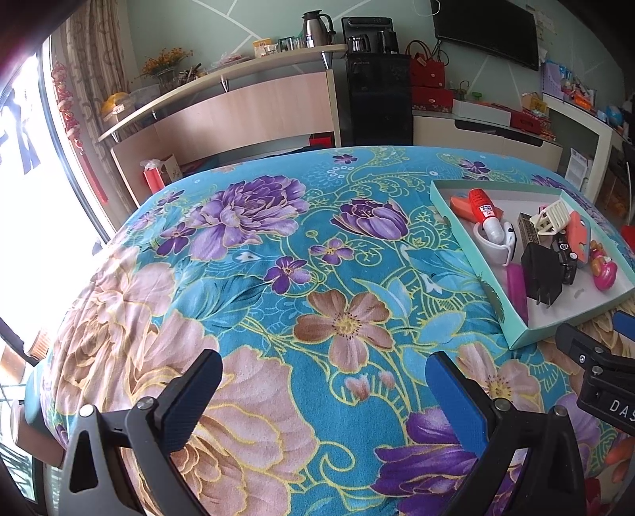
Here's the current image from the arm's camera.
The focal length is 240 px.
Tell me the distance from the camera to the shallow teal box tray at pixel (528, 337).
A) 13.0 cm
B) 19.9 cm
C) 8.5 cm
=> A
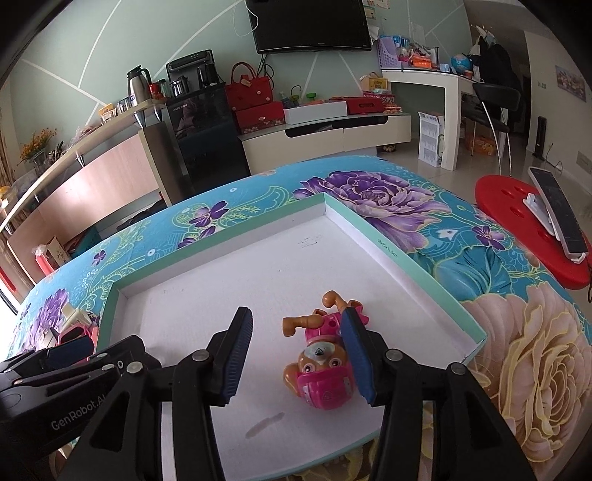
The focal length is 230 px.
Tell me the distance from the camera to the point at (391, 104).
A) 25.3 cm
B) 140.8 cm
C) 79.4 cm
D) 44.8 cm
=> B
